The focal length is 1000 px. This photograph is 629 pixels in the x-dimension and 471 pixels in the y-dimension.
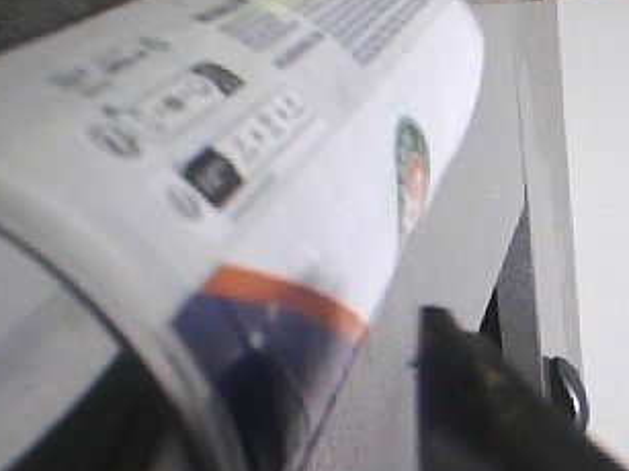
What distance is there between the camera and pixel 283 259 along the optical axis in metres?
0.125

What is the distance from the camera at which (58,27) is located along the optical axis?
0.206 metres

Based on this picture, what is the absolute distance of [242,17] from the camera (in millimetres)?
162

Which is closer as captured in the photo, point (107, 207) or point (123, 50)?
point (107, 207)

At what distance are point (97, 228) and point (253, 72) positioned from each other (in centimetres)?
5.2

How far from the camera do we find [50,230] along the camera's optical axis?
9.7 cm

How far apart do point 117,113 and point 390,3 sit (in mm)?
98

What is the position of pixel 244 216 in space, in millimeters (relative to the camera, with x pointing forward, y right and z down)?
(121, -8, -2)

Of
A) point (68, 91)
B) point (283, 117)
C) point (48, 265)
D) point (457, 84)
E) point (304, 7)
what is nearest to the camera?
point (48, 265)

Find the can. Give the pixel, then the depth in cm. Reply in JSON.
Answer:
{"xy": [261, 115], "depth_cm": 13.8}

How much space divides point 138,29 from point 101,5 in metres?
0.081

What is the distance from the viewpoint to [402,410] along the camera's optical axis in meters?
0.452

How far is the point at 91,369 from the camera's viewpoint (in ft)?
0.680

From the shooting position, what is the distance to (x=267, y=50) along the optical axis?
15.4 cm

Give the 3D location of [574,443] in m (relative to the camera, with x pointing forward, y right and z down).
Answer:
(0.094, 0.024, 0.019)

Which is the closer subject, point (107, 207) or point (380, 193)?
point (107, 207)

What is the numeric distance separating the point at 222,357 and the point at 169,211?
17 millimetres

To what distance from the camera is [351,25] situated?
0.179 m
